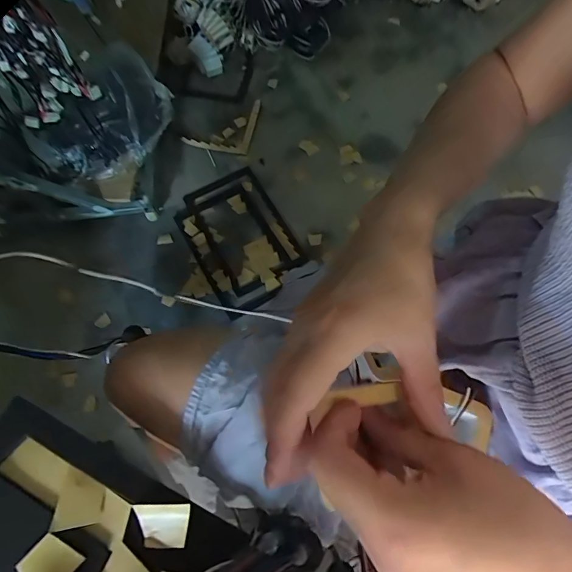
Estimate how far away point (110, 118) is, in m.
0.821
